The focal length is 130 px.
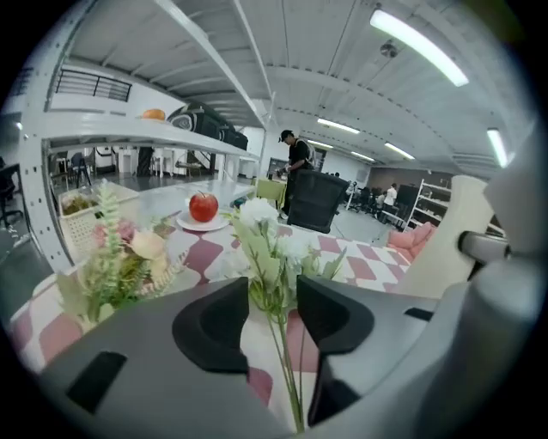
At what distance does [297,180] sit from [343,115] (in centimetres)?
348.1

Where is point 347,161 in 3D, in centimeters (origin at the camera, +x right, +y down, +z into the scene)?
(319.5, -248.3, 489.8)

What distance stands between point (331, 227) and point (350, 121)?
328.1 centimetres

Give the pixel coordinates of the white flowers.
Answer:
(257, 215)

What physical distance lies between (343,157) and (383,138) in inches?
76.16

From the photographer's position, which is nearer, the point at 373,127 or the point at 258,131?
the point at 373,127

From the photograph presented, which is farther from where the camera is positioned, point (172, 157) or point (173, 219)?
point (172, 157)

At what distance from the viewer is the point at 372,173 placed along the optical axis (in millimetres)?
4902

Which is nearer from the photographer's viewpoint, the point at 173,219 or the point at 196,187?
the point at 173,219

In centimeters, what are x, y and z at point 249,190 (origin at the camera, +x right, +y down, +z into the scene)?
(-29.7, -35.5, 152.9)

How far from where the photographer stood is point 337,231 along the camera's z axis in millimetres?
2413

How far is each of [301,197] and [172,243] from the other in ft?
3.752

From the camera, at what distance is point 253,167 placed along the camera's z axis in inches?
193.86

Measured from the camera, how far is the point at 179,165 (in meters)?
1.616

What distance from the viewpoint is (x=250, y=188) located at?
158.6cm

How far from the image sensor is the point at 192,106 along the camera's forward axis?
53.1cm

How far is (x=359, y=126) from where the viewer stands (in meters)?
3.040

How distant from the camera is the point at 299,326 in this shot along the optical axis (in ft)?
0.450
